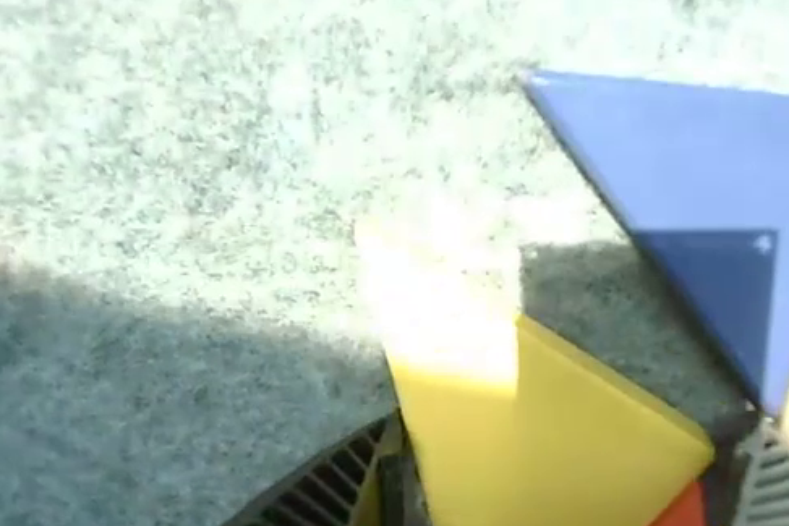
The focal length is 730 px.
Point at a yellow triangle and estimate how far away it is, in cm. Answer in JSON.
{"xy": [551, 460], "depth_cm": 12.0}
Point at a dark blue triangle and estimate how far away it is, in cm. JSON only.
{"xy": [731, 185], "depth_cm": 10.3}
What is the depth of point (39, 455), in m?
0.130
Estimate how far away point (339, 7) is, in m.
0.100
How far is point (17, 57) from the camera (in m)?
0.103
